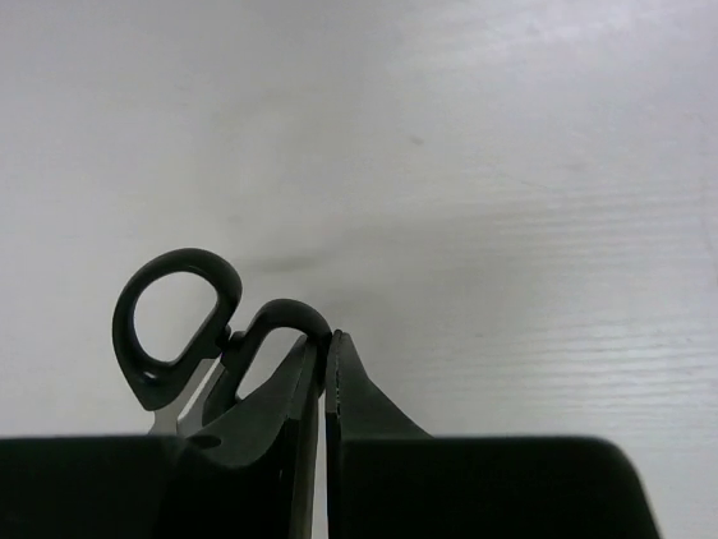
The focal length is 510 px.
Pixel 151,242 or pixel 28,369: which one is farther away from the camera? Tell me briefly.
I think pixel 28,369.
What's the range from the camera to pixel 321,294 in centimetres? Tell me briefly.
23 cm or so.
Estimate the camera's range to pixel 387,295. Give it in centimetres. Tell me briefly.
About 22 cm.
